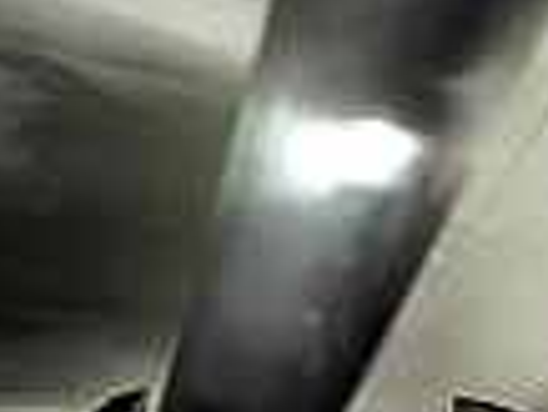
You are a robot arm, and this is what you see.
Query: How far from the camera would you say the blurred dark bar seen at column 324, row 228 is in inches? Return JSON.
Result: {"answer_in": 3.4}
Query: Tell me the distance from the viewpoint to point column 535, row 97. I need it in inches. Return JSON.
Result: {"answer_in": 27.9}
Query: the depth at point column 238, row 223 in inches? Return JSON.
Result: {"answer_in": 3.5}
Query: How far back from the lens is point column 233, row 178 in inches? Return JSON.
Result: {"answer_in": 3.4}
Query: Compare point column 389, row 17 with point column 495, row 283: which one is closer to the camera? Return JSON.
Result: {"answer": "point column 389, row 17"}
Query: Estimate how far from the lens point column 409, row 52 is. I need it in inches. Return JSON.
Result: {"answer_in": 3.0}
